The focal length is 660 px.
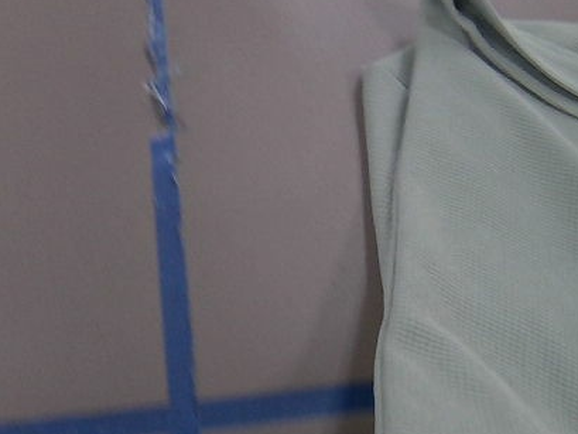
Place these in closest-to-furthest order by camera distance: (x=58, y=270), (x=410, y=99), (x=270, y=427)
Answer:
(x=270, y=427), (x=58, y=270), (x=410, y=99)

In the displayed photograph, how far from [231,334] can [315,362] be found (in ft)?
0.102

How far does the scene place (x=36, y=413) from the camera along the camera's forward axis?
0.204 meters

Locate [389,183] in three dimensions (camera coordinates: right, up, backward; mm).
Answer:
(42, 14, -276)

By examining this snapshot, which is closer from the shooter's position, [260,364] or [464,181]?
[260,364]

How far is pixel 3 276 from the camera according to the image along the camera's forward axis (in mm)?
231

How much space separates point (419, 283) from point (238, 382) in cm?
7.9

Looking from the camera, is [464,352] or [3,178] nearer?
[464,352]

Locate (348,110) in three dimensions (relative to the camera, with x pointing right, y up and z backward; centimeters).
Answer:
(2.6, 4.7, -29.7)

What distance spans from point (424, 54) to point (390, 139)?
0.060m

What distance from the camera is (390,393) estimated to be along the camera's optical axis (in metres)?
0.217

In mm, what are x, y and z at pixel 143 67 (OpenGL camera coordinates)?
(-65, 66, -298)

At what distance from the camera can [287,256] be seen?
24.9cm

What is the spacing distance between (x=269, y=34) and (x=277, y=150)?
72 mm

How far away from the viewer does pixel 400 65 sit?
12.53 inches

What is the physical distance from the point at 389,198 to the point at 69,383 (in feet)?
0.466

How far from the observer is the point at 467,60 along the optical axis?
1.066 feet

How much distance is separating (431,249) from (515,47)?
0.132 meters

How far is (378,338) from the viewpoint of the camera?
0.233 metres

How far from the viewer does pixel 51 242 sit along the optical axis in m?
0.241

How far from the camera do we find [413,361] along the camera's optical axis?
0.743 ft

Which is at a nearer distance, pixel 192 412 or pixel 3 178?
pixel 192 412

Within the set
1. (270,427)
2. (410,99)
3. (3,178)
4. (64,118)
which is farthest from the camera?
(410,99)
